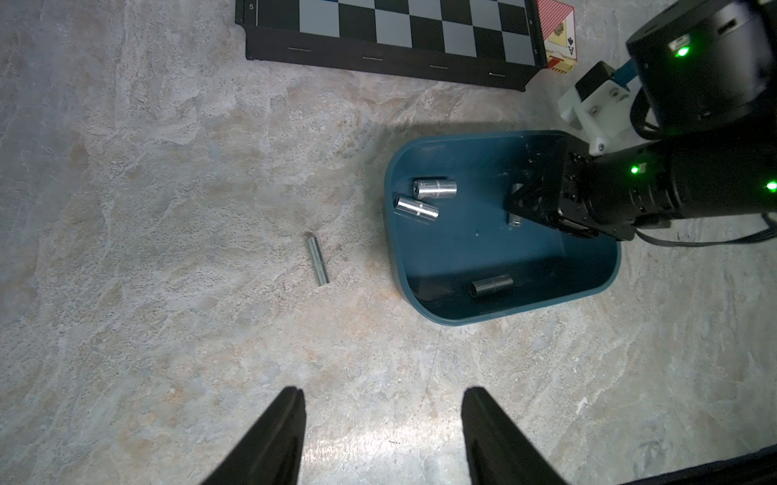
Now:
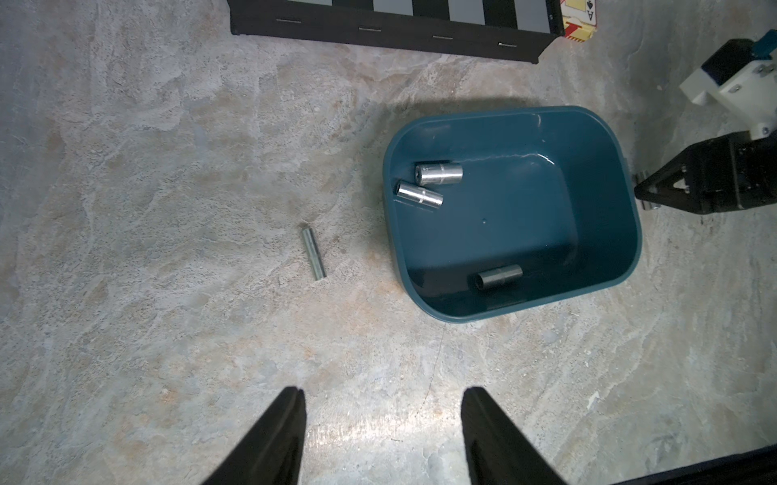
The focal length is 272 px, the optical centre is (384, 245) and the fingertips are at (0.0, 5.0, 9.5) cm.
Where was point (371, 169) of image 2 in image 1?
[372, 183]
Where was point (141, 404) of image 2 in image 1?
[149, 403]
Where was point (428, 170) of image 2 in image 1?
[425, 185]
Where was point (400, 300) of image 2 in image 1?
[399, 306]
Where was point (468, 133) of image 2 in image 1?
[461, 152]
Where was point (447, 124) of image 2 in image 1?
[443, 144]
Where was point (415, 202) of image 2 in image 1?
[413, 215]
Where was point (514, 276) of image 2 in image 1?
[505, 285]
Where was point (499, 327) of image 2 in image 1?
[492, 334]
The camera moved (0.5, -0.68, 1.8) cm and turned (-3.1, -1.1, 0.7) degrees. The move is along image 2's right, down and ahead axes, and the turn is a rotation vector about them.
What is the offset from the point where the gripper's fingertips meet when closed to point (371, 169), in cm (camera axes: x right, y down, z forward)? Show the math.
Match in image 1: (372, 183)
Lens distortion: small
Without the rotation = (372, 183) rotated by (3.1, 1.1, -0.7) degrees = (376, 167)
Parallax in x = 376 - 371 = 5 px, too small to triangulate
Depth ≈ 28.4 cm
Right of the camera ≈ -1.3 cm
Down from the camera ≈ -7.4 cm
Offset = (right, down, depth) - fingertips = (-1.3, -7.4, 28.4) - (0.0, 5.0, 9.5) = (-1.3, -12.4, 18.9) cm
Between the fingers? no
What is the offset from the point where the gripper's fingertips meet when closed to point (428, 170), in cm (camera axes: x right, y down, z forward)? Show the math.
Match in image 1: (425, 185)
Lens distortion: small
Without the rotation = (425, 185) rotated by (3.1, 1.1, -0.7) degrees = (430, 169)
Parallax in x = 430 - 428 = 2 px, too small to triangulate
Depth ≈ 27.6 cm
Right of the camera ≈ 4.5 cm
Down from the camera ≈ -7.2 cm
Offset = (right, down, depth) - fingertips = (4.5, -7.2, 27.6) - (0.0, 5.0, 9.5) = (4.5, -12.2, 18.1) cm
Between the fingers? no
